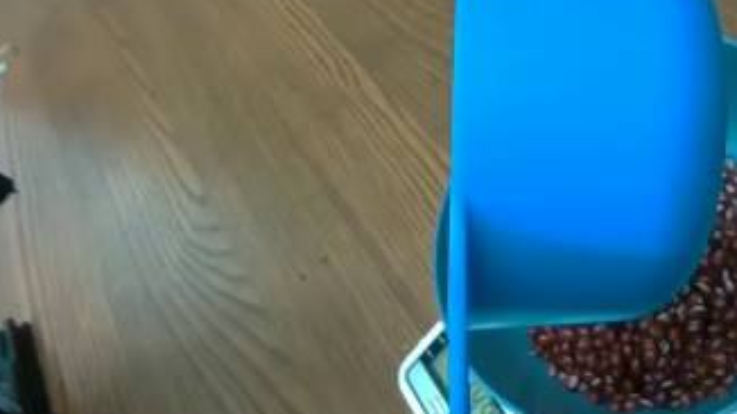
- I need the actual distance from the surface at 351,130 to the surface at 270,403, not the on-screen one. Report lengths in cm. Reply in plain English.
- About 19.7cm apart.
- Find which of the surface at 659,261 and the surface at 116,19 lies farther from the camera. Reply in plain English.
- The surface at 116,19, by depth.
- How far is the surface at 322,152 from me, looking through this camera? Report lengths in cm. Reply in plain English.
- About 55.1cm from the camera.
